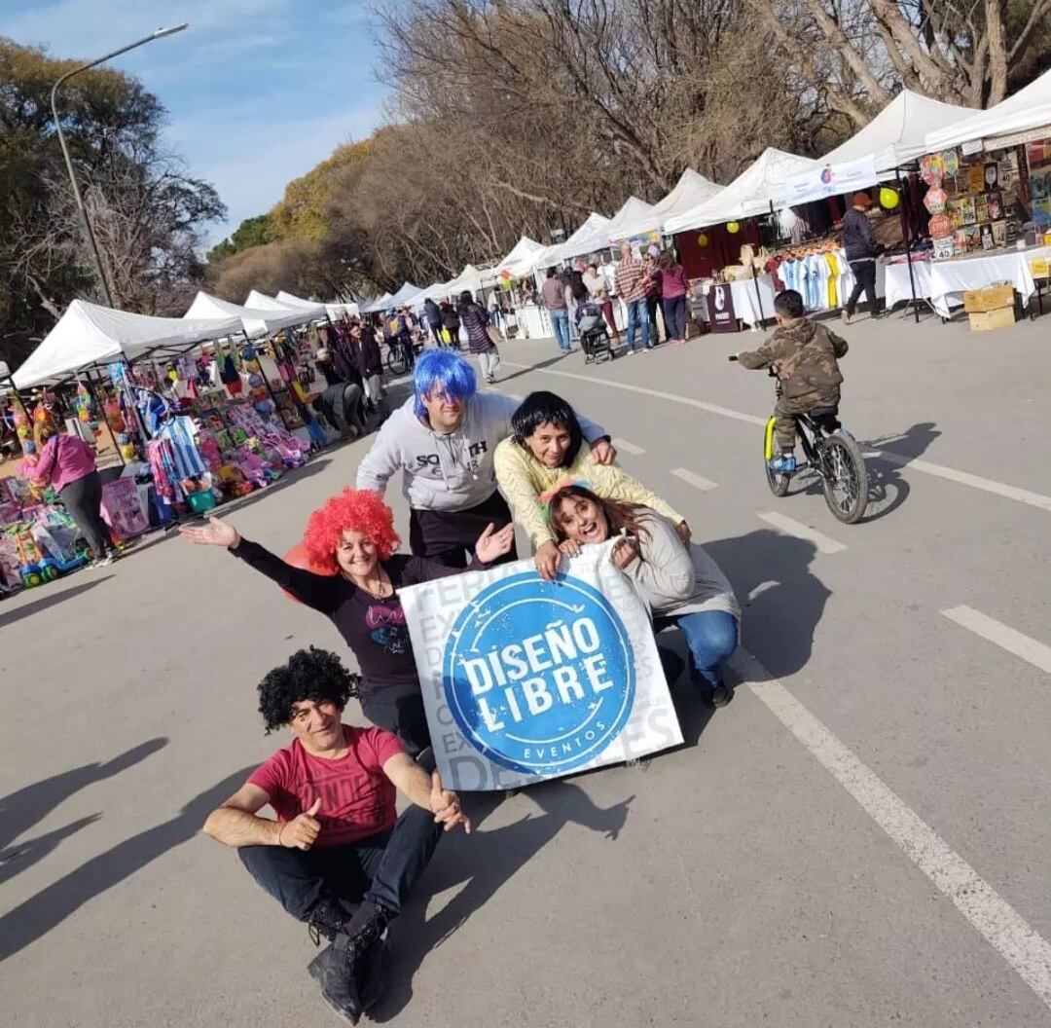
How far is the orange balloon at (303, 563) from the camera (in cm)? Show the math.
Opposite edges: (297, 543), (297, 601)
Actual size ≈ 24.9 cm
Size in pixels = 601 - 543 = 58 px
Focal length ≈ 1000 px
Distance from the camera = focal length * actual size / size in pixels = 1000 * 24.9 / 58 = 429.3 cm
